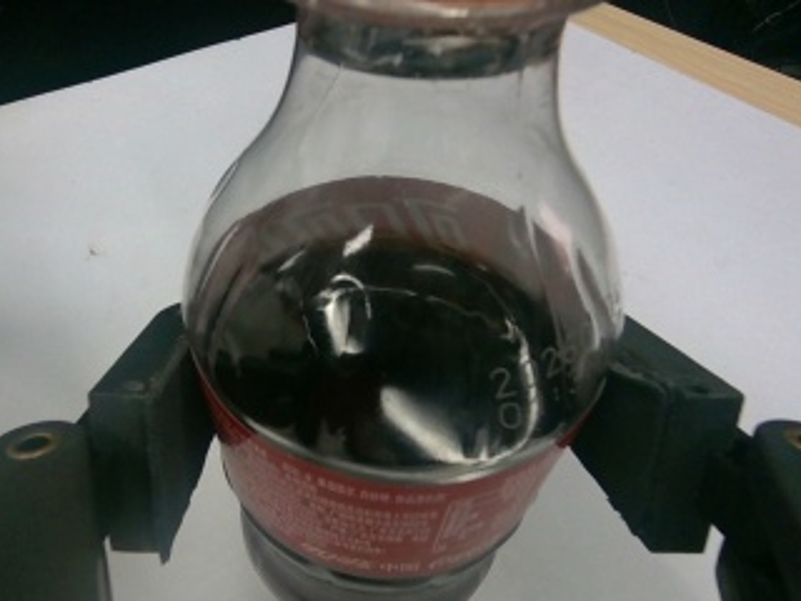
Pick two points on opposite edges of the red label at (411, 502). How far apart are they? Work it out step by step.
Real size ≈ 4.6 cm
Edges: (227, 471), (518, 521)
Size in pixels = √((518 − 227)² + (521 − 471)²) = 295 px
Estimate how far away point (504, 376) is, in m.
0.067
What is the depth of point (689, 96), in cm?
36.0
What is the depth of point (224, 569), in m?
0.188
